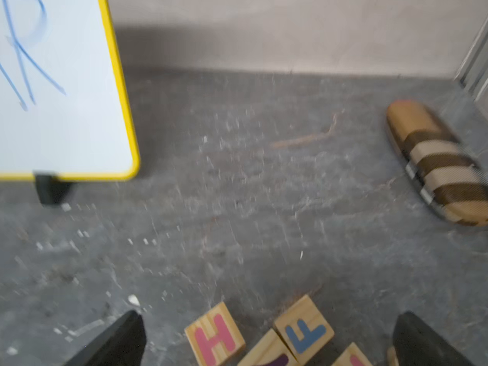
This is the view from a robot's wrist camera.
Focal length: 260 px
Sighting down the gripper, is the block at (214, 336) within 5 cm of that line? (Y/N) N
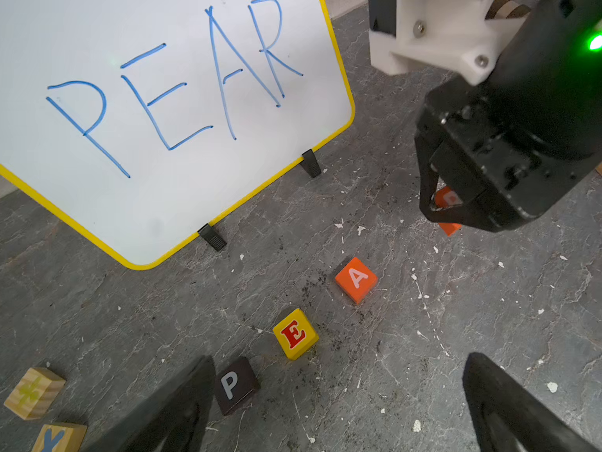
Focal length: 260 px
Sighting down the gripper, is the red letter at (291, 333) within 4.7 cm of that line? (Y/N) N
